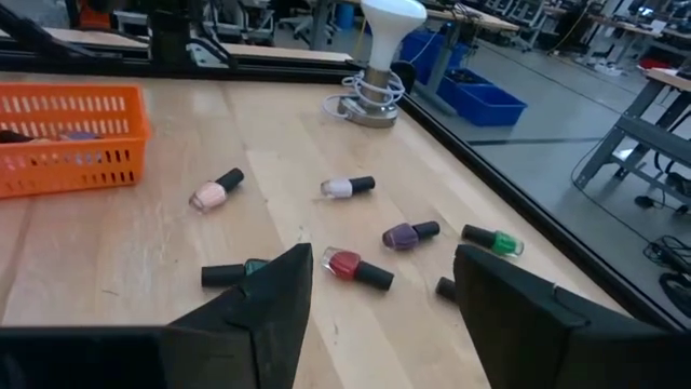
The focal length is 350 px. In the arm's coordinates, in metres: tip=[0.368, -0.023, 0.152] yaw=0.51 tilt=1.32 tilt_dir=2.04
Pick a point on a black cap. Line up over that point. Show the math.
Black cap: at (373, 276)
Where the gripper would land: below the picture
Gap right in the picture ≈ 0.034 m
Gap up in the picture ≈ 0.120 m
Picture right, in the arm's axes = (cos(yaw), sin(yaw)) = (cos(0.51), sin(0.51)) = (0.873, 0.488)
Picture up, in the arm's axes = (-sin(yaw), cos(yaw)) = (-0.488, 0.873)
Move = gap right · picture right + gap up · picture up = 0.034 · (0.873, 0.488) + 0.120 · (-0.488, 0.873) = (-0.029, 0.121) m
New position = tip + move = (0.368, -0.023) + (-0.029, 0.121) = (0.339, 0.098) m
Length of the move = √((-0.029)² + 0.121²) = 0.124 m
Lined up to begin with (within 0.02 m)? 0.124 ≥ 0.02, so no
